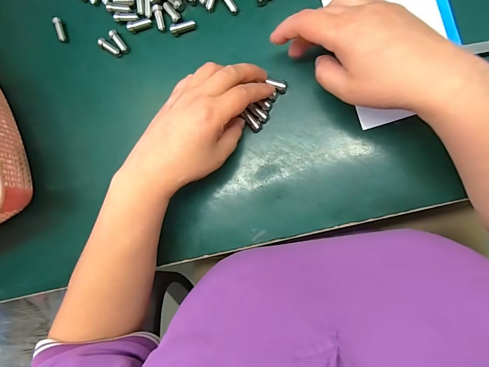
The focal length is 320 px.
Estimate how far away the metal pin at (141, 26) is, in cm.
34.5
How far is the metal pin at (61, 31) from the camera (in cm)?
36.1
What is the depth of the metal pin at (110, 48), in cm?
34.9
